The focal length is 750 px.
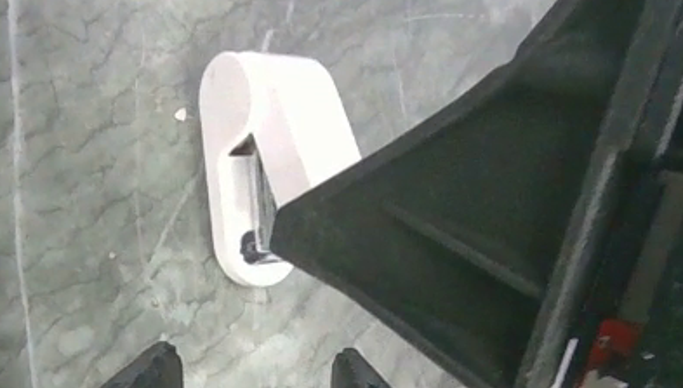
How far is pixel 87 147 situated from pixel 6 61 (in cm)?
3.0

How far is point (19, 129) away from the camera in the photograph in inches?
7.64

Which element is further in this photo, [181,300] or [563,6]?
[181,300]

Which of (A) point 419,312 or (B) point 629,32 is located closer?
(B) point 629,32

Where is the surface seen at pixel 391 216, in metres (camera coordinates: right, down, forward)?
(0.011, 0.005, 0.169)

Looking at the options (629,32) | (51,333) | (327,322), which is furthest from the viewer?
(327,322)

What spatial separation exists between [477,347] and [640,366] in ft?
0.117

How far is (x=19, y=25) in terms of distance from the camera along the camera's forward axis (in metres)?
0.199

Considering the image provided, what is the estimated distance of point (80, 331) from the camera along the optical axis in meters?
0.196

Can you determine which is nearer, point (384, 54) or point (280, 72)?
point (280, 72)

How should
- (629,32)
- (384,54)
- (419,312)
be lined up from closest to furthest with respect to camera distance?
1. (629,32)
2. (419,312)
3. (384,54)

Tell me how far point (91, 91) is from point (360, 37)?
108 mm

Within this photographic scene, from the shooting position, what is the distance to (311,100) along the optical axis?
8.13 inches

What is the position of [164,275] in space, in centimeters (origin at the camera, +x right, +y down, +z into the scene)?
(-5.2, 2.4, 21.5)

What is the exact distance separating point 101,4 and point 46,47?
22 millimetres

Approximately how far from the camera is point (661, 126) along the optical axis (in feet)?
0.402

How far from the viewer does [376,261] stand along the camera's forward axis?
0.173 metres

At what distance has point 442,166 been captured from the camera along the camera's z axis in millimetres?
159

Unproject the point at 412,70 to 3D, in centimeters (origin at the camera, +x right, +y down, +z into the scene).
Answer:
(2.6, -4.6, 29.6)

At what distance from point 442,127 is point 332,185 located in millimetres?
33

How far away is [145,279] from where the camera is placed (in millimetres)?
211

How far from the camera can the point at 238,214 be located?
0.720ft

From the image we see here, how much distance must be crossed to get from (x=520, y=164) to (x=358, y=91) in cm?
13.3
